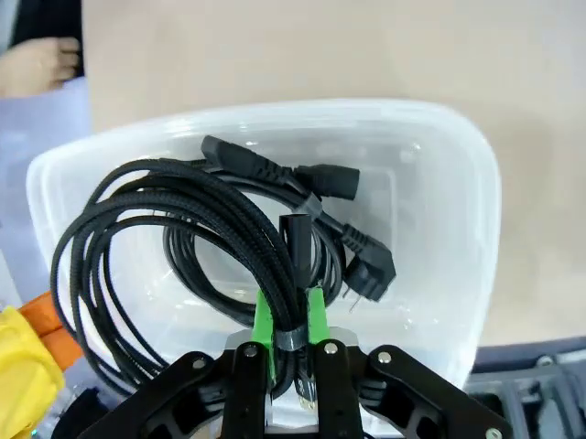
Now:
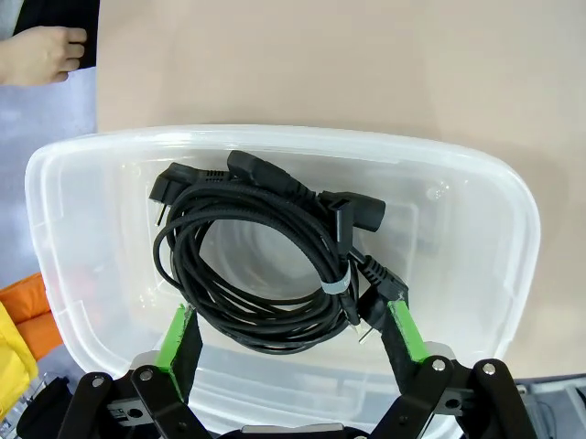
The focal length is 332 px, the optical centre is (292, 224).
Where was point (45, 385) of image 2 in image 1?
[76, 397]
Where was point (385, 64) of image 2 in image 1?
[346, 38]
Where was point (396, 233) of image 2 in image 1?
[376, 199]
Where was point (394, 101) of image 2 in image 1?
[358, 71]
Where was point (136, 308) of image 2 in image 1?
[145, 299]
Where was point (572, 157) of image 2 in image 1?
[548, 106]
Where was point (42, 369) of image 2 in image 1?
[70, 381]
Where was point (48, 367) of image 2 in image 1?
[76, 378]
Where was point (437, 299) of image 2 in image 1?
[427, 261]
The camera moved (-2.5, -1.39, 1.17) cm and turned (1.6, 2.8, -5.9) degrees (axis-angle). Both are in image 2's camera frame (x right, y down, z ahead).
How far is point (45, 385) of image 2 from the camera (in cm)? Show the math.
Same point in image 1: (76, 397)
Lens distortion: too large to triangulate
Depth ≈ 192.8 cm
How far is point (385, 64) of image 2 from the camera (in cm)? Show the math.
Same point in image 1: (346, 38)
Lens distortion: too large to triangulate
Depth ≈ 21.9 cm
